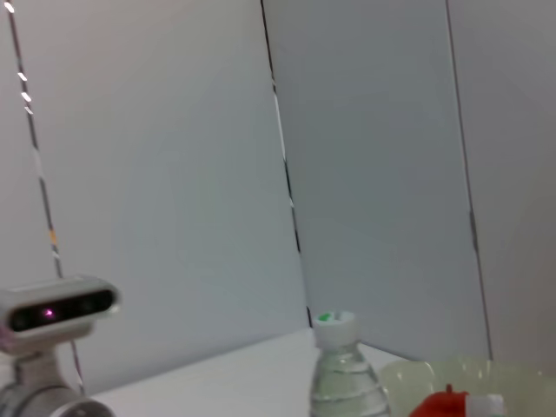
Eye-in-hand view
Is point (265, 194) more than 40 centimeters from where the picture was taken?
Yes.

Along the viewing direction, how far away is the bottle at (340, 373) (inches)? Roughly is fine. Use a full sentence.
The distance from the camera to the bottle at (340, 373) is 15 inches.

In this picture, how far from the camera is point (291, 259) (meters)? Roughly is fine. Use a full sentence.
Measured from the camera, point (291, 259) is 0.96 meters away.

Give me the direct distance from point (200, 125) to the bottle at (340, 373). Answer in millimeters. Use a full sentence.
The 3D distance between point (200, 125) and the bottle at (340, 373) comes to 609 millimeters.

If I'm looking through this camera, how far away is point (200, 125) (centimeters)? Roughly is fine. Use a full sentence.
In camera coordinates, point (200, 125) has a depth of 89 centimeters.

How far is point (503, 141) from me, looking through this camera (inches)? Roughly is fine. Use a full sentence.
From the viewpoint of this photo, point (503, 141) is 22 inches away.

